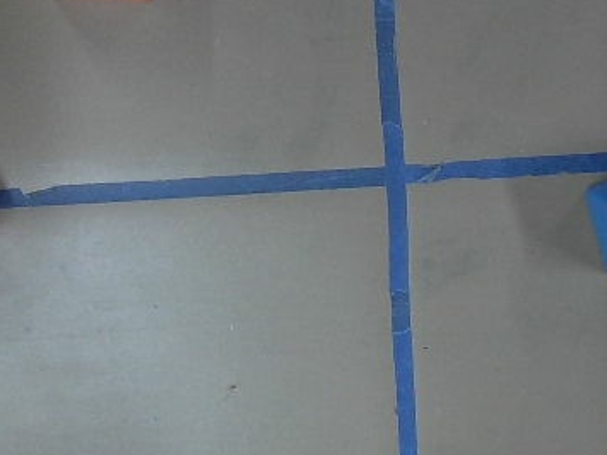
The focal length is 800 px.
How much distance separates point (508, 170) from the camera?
1.318 ft

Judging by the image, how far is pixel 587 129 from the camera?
395mm

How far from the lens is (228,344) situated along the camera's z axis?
0.428m

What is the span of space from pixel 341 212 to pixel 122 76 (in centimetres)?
12.7

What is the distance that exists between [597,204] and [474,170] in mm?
64

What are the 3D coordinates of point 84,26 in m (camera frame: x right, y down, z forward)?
(-0.106, -0.098, 0.404)

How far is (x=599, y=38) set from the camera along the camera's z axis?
1.271 ft

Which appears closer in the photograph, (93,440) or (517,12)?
(517,12)

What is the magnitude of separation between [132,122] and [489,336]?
0.707 feet

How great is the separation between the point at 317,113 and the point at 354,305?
0.102m

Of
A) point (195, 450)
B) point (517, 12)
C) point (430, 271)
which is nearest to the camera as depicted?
point (517, 12)

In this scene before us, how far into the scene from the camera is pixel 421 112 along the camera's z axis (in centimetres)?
40.0

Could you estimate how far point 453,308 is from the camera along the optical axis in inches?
16.41

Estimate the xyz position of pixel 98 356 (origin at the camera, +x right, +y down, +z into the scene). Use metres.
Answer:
(-0.109, 0.069, 0.435)

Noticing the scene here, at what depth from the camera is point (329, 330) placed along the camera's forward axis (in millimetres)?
424

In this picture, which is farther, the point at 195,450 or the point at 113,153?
the point at 195,450

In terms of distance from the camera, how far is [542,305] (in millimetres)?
413

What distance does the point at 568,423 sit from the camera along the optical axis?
0.424 metres

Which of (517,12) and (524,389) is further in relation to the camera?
(524,389)

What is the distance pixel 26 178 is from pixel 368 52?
184mm

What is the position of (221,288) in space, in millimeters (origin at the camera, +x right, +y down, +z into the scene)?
(-43, 32, 423)

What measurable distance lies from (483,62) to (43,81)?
218mm

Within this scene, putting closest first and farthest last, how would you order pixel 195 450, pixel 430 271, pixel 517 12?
pixel 517 12 < pixel 430 271 < pixel 195 450
